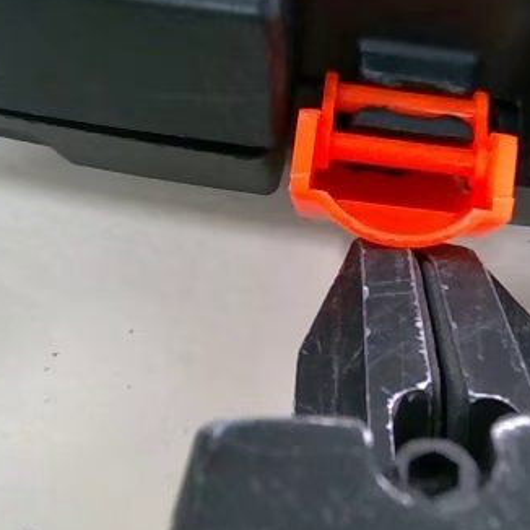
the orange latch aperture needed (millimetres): 26
